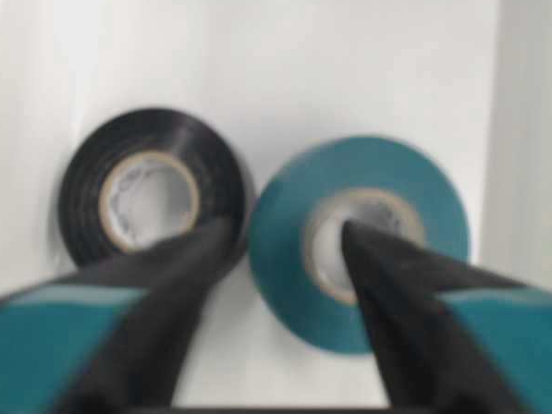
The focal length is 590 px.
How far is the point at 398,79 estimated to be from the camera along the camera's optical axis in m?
0.217

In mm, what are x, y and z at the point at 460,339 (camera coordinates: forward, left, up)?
(92, -29, -21)

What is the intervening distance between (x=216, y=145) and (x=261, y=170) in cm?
2.5

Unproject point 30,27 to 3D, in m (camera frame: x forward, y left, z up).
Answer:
(0.236, 0.100, 0.073)

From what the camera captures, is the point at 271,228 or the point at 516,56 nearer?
the point at 271,228

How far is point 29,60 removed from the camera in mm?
235

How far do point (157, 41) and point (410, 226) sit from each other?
12.4cm

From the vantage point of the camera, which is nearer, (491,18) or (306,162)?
(306,162)

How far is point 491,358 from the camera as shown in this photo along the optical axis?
0.283ft

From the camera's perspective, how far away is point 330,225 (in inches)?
8.33

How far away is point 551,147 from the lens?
0.201 metres

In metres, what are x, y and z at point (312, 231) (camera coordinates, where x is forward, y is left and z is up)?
(0.188, -0.011, -0.008)

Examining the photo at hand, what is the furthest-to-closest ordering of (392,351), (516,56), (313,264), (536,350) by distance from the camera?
(516,56)
(313,264)
(392,351)
(536,350)

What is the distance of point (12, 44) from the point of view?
23.6 cm

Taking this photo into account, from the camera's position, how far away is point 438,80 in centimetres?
21.5

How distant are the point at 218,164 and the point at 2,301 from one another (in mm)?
111

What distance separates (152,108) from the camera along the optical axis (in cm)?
20.7

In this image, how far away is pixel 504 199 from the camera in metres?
0.205

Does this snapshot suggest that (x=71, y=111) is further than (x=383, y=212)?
Yes

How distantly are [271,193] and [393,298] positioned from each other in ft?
0.257

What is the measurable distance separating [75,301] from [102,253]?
0.370 ft

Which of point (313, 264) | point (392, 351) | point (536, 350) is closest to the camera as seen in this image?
point (536, 350)

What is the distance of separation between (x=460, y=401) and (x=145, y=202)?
0.531 ft
